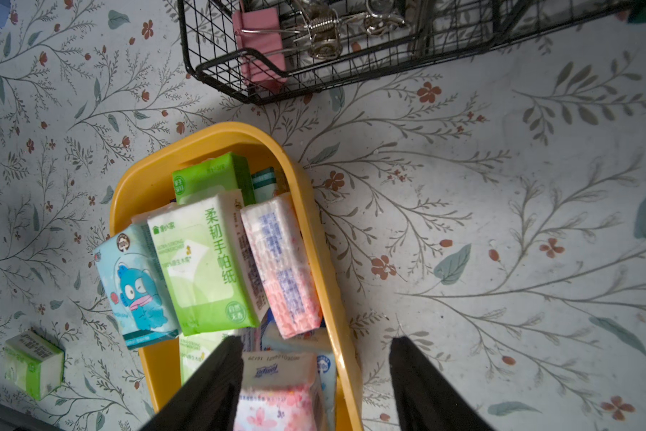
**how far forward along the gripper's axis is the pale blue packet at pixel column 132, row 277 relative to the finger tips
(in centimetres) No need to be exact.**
6

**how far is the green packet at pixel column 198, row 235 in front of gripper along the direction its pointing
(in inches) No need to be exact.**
2

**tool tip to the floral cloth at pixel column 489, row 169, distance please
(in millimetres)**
163

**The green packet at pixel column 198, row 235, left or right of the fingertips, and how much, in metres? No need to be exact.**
left: 0.07

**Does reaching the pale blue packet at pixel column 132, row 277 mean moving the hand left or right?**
left

